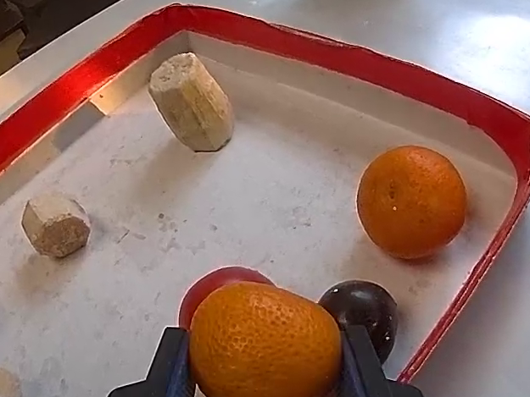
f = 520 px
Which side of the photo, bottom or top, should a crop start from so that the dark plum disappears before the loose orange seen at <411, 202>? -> bottom
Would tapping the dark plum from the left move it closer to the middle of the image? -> no
